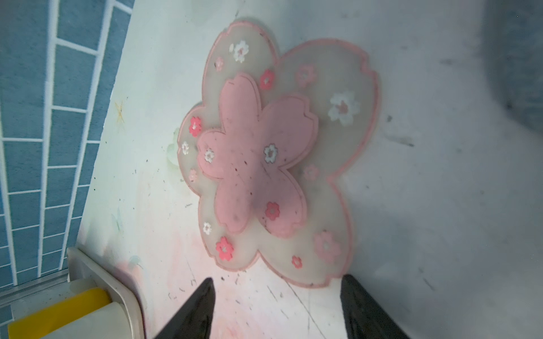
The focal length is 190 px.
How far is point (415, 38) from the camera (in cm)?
7.4
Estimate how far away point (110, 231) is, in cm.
31.0
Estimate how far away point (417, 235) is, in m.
0.078
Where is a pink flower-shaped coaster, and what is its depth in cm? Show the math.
Location: (280, 127)
Edges: (253, 262), (291, 50)
Size in pixels = √((291 - 253)² + (262 - 50)²) = 215 px
Physical size ≈ 12.5 cm
Depth = focal length · physical size / size in pixels = 190 · 12.5 / 215 = 11.0 cm
